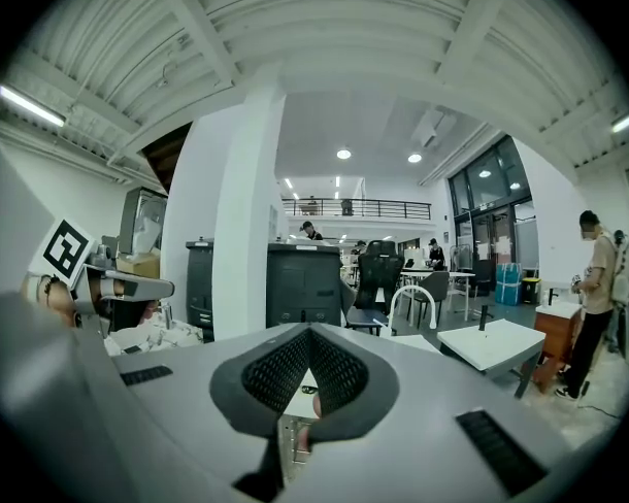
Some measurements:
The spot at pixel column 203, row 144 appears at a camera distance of 1.183 m.
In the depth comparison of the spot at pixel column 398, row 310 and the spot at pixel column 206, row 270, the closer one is the spot at pixel column 206, row 270.
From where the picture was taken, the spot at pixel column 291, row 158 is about 5.390 m away.
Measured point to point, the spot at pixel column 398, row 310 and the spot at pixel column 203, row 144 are 3.540 m apart.
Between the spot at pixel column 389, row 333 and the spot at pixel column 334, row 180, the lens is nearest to the spot at pixel column 389, row 333.
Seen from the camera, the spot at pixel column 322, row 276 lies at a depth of 1.025 m.
